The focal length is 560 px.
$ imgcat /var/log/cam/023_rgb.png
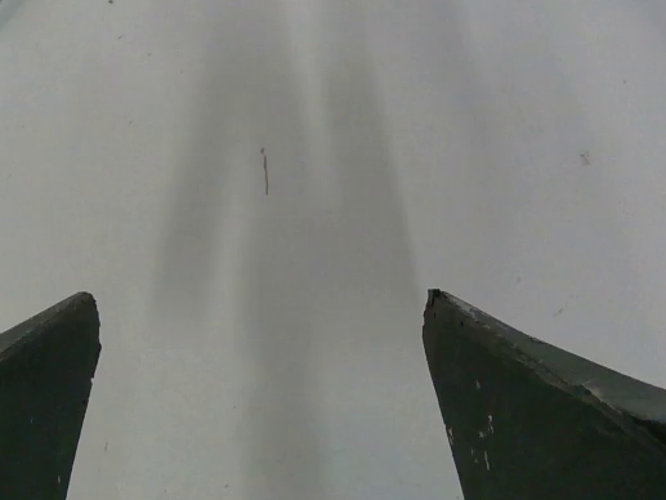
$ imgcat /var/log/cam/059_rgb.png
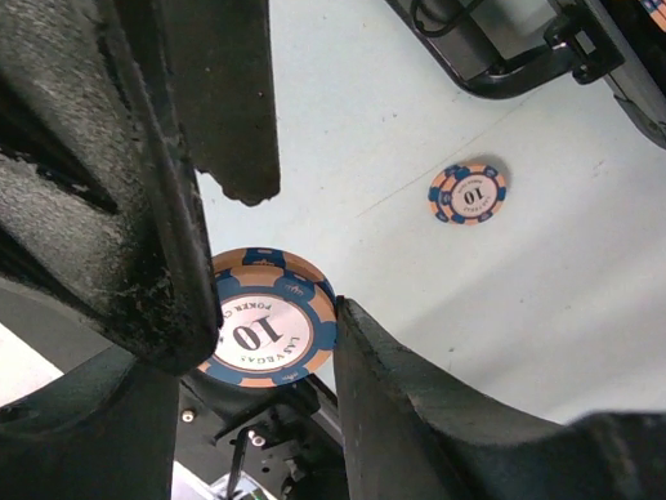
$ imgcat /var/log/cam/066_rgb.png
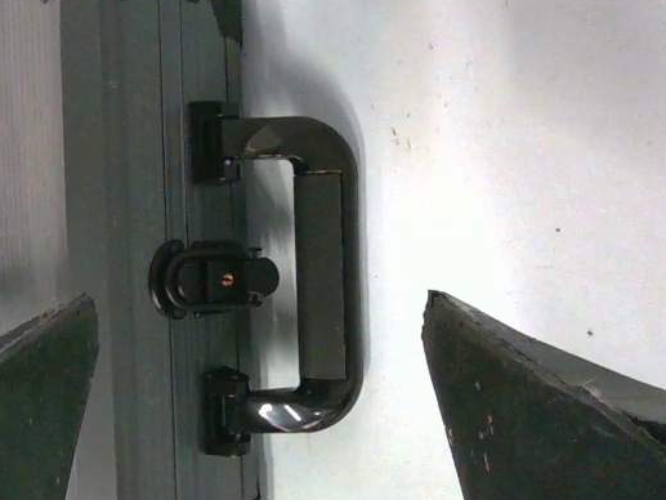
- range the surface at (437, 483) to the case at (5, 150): 23.0 cm
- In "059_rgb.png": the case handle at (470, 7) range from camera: 28.3 cm
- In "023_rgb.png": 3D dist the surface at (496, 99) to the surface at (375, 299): 11.7 cm
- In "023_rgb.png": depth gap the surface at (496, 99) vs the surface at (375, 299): 4.4 cm
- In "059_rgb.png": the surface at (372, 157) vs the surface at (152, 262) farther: the surface at (372, 157)
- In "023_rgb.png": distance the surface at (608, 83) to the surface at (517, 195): 7.8 cm
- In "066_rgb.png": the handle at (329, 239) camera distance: 23.4 cm
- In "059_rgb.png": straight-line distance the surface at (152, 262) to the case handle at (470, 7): 25.6 cm
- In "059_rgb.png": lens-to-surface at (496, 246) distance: 38.4 cm
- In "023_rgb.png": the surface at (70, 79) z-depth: 28.0 cm
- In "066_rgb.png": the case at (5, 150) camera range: 22.3 cm
